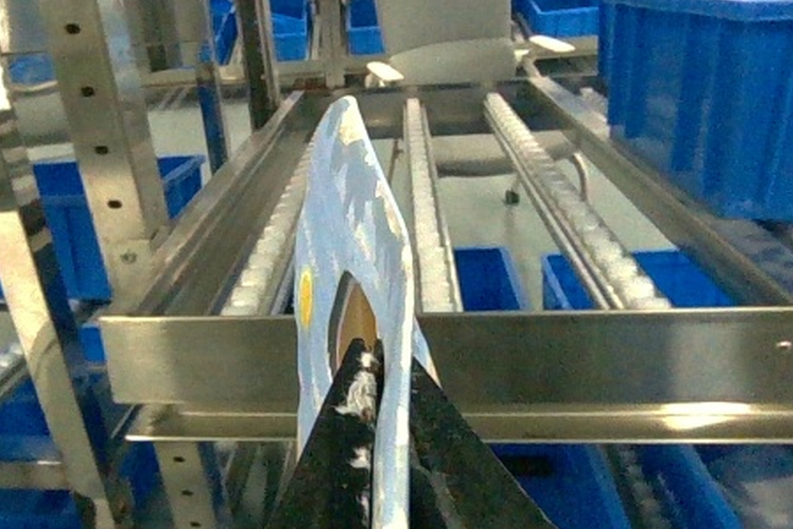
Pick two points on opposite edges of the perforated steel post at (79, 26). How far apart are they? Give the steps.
Real size ~ 6.8 cm
Edges: (47, 34), (128, 15)
Size in the image = sqrt((128 - 47)**2 + (34 - 15)**2) = 83 px
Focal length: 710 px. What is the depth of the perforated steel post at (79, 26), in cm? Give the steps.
Distance from the camera = focal length * real size / size in the image = 710 * 6.8 / 83 = 58.2 cm
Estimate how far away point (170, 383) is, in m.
0.53
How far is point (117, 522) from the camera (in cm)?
72.7
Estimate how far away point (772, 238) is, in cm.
57.0
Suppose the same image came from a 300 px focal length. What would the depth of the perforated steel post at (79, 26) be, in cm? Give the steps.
Distance from the camera = focal length * real size / size in the image = 300 * 6.8 / 83 = 24.6 cm
